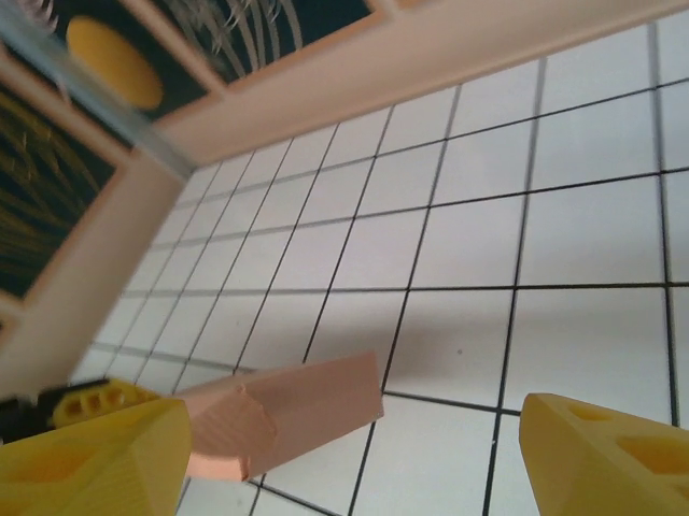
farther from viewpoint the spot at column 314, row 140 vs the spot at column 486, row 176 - The spot at column 314, row 140
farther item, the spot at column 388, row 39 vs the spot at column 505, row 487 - The spot at column 388, row 39
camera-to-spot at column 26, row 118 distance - 29.3 inches
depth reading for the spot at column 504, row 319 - 13.2 inches
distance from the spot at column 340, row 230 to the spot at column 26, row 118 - 25.2 inches
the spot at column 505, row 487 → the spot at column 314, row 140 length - 21.7 inches
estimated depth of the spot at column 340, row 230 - 20.3 inches
